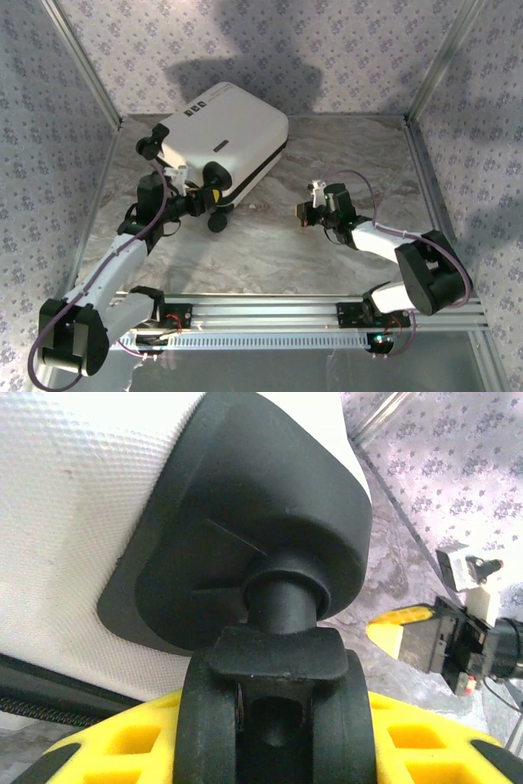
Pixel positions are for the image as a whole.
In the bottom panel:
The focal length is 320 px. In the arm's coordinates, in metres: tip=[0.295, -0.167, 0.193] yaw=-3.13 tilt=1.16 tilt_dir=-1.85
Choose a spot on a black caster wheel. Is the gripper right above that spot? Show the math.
Black caster wheel: pixel (269, 514)
Going straight down, the gripper lands at: (269, 708)
Gap right in the image ≈ -0.026 m
Gap up in the image ≈ 0.031 m
Image right, in the arm's axes = (cos(yaw), sin(yaw)) = (cos(-3.13), sin(-3.13)) = (-1.000, -0.012)
Image up, in the arm's axes = (-sin(yaw), cos(yaw)) = (0.012, -1.000)
Move = gap right * image right + gap up * image up = -0.026 * (-1.000, -0.012) + 0.031 * (0.012, -1.000) = (0.026, -0.031) m
Goal = tip + move = (0.295, -0.167) + (0.026, -0.031) = (0.321, -0.198) m
Length of the move = sqrt(0.026^2 + (-0.031)^2) = 0.040 m
Lined up (within 0.02 m)? 0.040 >= 0.02, so no
